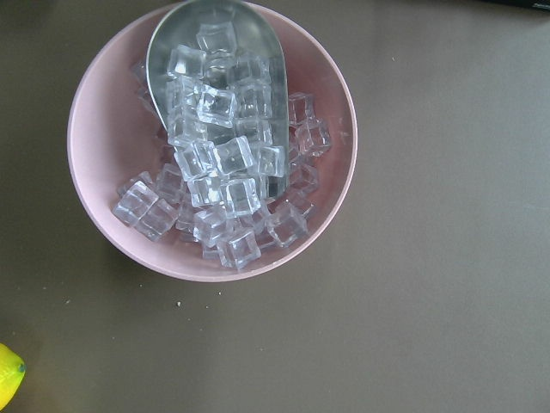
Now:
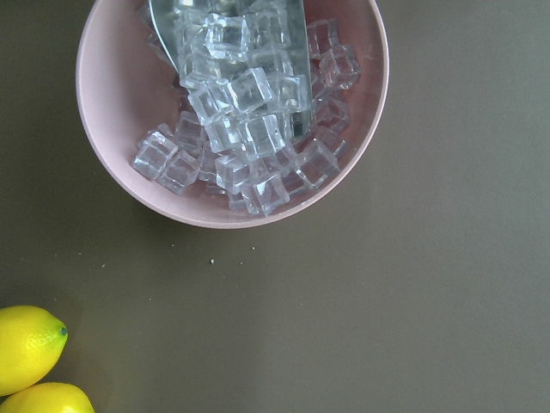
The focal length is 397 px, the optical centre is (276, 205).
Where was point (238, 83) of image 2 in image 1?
[223, 148]
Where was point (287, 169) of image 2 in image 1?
[260, 226]
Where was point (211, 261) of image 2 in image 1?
[178, 303]
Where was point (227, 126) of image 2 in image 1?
[208, 183]
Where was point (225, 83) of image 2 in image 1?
[211, 146]
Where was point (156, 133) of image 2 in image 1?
[139, 183]
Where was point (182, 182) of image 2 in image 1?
[159, 230]
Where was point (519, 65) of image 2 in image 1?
[466, 146]
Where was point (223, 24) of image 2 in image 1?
[214, 94]
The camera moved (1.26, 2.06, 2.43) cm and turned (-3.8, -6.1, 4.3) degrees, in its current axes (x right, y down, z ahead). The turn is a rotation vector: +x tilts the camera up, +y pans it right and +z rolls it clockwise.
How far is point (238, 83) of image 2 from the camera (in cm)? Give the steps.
Same point in image 1: (223, 148)
Lens distortion: small
Without the rotation = (223, 148) rotated by (3.8, 6.1, -4.3) degrees = (260, 124)
Parallax in y = 124 - 83 = 41 px
Pixels from centre = 124 - 205 = -81 px
Depth = (focal length × move down - pixels from centre × move ahead) / parallax = (397 × 2.06 - (-81) × 2.43) / 41 = (817.82 - (-196.83)) / 41 = 1014.65 / 41 = 24.7 cm
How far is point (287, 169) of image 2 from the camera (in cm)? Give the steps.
Same point in image 1: (260, 226)
Lens distortion: small
Without the rotation = (260, 226) rotated by (3.8, 6.1, -4.3) degrees = (303, 199)
Parallax in y = 199 - 169 = 30 px
Pixels from centre = 199 - 205 = -6 px
Depth = (focal length × move down - pixels from centre × move ahead) / parallax = (397 × 2.06 - (-6) × 2.43) / 30 = (817.82 - (-14.58)) / 30 = 832.4 / 30 = 27.7 cm
